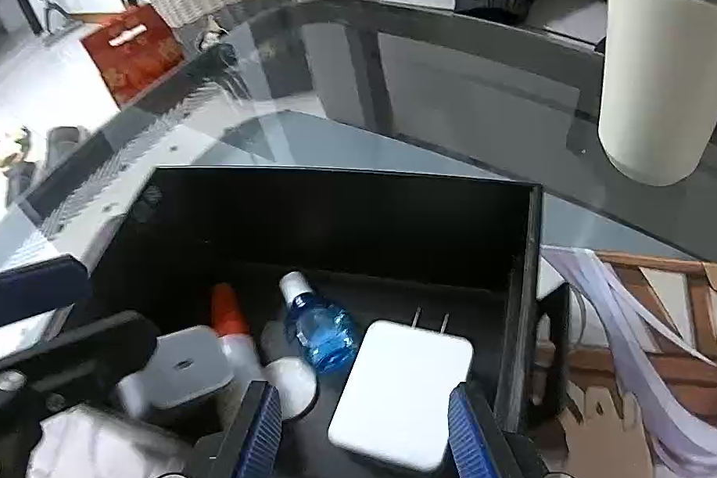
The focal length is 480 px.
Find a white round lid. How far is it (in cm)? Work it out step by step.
Location: (294, 380)
Opposite edges: (282, 357), (306, 413)
Size in the image = √((306 - 282)² + (413 - 357)²) = 61 px
Real size ≈ 2.8 cm
Distance = focal length · real size / size in the image = 480 · 2.8 / 61 = 22.0 cm
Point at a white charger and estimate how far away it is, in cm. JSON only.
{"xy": [404, 397], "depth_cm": 17.6}
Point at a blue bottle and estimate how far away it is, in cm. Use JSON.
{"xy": [321, 329], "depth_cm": 21.5}
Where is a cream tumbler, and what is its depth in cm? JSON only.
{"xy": [668, 65], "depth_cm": 18.3}
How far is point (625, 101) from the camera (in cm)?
22.5
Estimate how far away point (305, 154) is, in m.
0.331
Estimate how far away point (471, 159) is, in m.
0.301
